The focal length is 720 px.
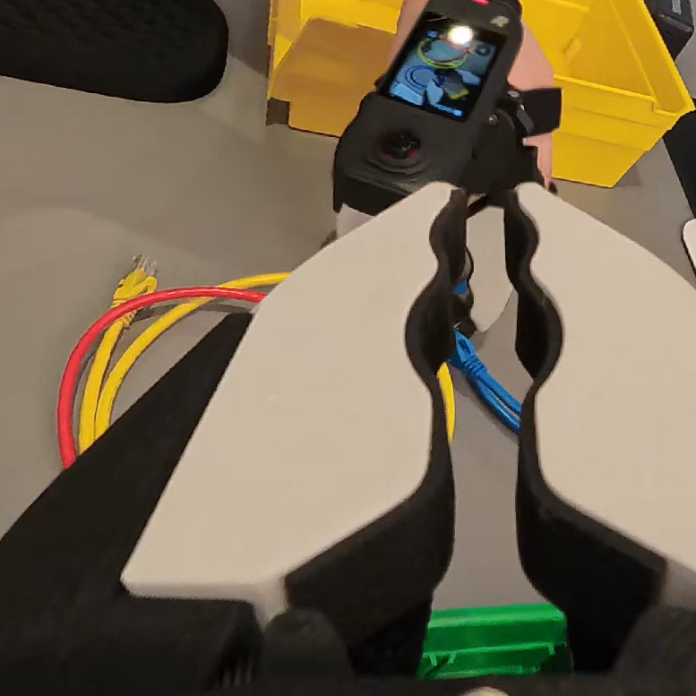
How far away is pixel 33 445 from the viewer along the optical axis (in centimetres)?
35.9

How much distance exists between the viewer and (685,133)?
0.63 m

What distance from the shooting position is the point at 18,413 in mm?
365

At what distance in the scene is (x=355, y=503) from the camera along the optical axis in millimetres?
75

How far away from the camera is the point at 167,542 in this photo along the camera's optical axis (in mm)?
76

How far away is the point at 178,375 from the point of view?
94mm

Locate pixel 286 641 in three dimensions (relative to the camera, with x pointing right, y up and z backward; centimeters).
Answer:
(-0.4, -2.3, -6.6)

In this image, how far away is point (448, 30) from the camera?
27.2cm

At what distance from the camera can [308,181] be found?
48.0cm

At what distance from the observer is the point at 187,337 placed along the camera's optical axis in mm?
403
